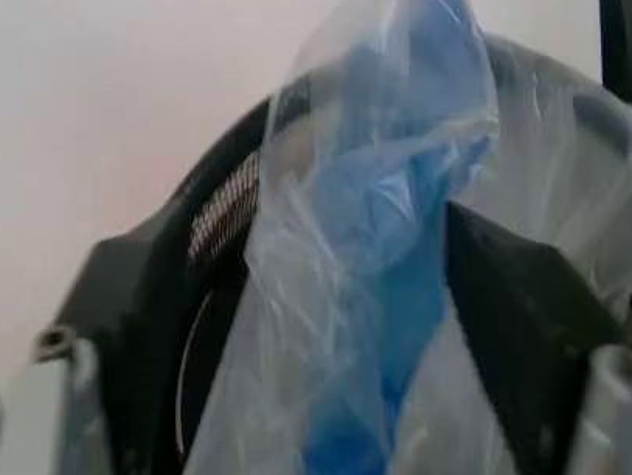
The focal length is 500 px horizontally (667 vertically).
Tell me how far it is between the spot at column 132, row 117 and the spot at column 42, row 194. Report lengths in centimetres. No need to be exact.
7 cm
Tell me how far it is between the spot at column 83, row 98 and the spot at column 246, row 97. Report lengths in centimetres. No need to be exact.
12 cm
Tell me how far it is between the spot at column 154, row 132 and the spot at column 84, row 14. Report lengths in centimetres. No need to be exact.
7 cm
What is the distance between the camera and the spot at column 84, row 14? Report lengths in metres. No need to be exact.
0.32 m
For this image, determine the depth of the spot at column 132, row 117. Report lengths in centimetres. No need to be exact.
35 cm
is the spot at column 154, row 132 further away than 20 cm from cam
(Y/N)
Y
